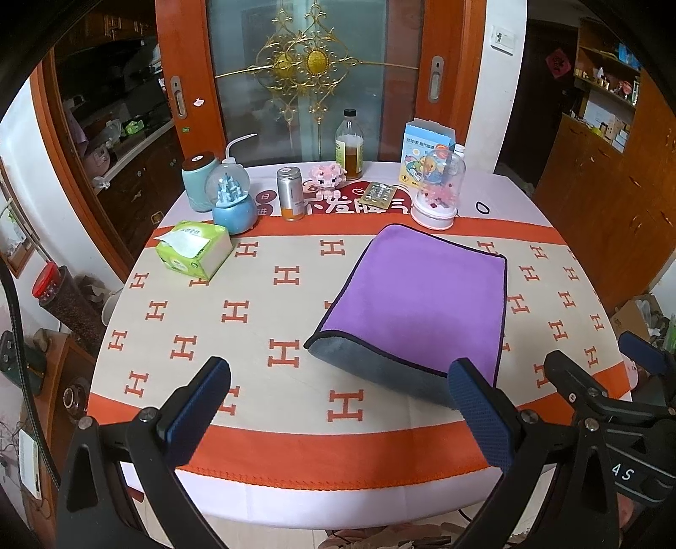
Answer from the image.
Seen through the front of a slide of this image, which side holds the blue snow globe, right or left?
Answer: left
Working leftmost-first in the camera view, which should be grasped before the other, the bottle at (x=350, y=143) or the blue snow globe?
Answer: the blue snow globe
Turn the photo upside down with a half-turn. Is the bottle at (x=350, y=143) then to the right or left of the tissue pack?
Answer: left
